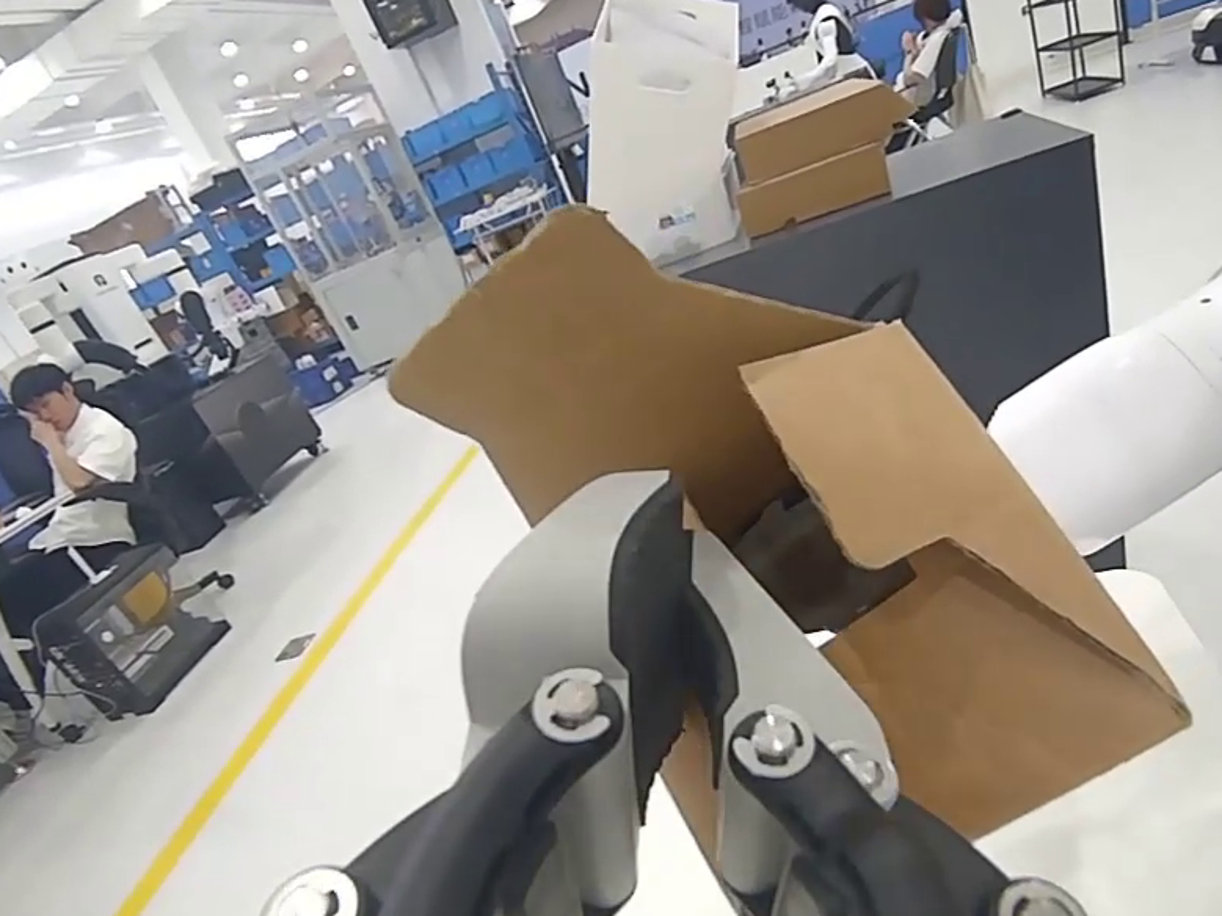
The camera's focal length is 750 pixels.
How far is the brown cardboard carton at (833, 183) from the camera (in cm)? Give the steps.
Actual span ≈ 20.8 cm
Opposite edges: (741, 215), (886, 166)
Apparent span = √((886 - 741)² + (215 - 166)²) = 153 px
Depth = focal length · actual span / apparent span = 750 · 20.8 / 153 = 102.0 cm
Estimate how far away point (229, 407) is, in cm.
404.8
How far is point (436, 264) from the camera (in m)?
5.436
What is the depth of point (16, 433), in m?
3.248
